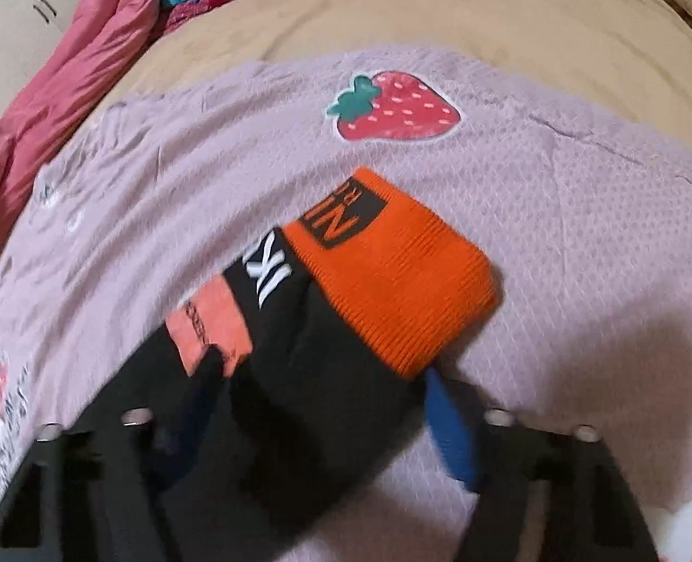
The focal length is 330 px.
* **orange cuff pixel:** (396, 270)
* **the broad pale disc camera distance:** No broad pale disc in view.
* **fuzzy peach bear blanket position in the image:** No fuzzy peach bear blanket in view.
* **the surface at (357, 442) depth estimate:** 9.7 centimeters.
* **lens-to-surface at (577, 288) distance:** 9.4 centimeters.
